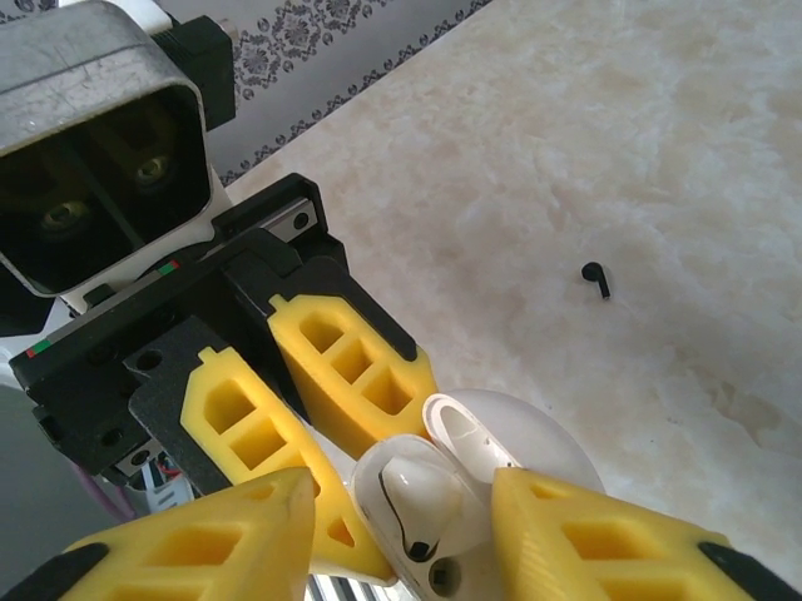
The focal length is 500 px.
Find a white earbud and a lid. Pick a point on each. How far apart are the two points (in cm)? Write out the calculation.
White earbud: pixel (421, 491), depth ≈ 9.6 cm
Lid: pixel (491, 431), depth ≈ 9.1 cm
Difference across the image ≈ 1.8 cm
Depth difference = 9.6 − 9.1 = 0.5 cm
Distance = √(difference across the image² + depth difference²) = √(1.8² + 0.5²) = 1.9 cm
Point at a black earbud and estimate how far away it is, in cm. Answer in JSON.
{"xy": [592, 272], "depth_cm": 39.7}
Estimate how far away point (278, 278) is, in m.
0.132
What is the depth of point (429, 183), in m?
0.504
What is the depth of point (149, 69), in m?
0.081
